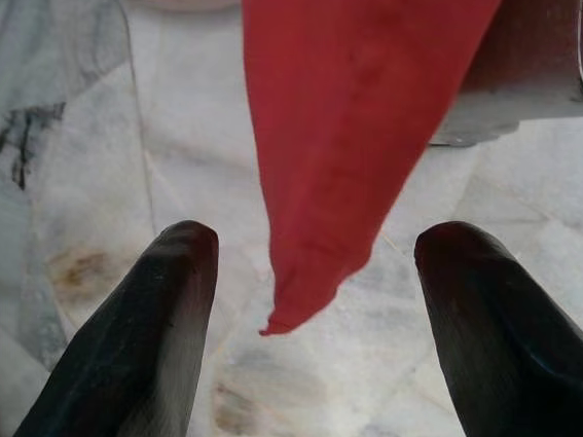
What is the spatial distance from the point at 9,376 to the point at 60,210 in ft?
1.262

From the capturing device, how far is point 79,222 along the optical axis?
79.6cm

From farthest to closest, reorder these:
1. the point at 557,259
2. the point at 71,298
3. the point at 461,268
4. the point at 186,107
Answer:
the point at 71,298, the point at 186,107, the point at 557,259, the point at 461,268

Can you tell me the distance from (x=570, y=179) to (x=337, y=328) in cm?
41.1

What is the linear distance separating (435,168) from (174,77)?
1.501ft

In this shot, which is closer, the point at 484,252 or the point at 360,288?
the point at 484,252

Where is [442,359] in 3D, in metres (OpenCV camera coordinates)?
(0.032, 0.030, 0.090)

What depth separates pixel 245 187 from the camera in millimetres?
722

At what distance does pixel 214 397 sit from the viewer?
30.54 inches

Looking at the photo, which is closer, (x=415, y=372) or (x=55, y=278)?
(x=415, y=372)

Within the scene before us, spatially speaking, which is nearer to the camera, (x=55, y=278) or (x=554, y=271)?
(x=554, y=271)

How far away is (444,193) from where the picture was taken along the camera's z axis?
631 mm

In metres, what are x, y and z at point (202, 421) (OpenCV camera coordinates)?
(-0.169, 0.383, 0.790)

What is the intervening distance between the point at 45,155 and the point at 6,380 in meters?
0.488

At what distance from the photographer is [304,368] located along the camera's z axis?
0.719 meters

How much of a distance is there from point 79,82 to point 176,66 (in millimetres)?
193

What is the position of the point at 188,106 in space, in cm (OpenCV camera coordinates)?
(-17.7, -19.3, 71.7)

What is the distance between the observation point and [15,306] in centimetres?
84.5

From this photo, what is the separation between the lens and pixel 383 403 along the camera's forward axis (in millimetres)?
694

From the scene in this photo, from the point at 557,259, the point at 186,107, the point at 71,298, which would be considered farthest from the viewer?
the point at 71,298

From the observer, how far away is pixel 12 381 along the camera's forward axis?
0.871 metres

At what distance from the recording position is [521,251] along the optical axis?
62.0 centimetres
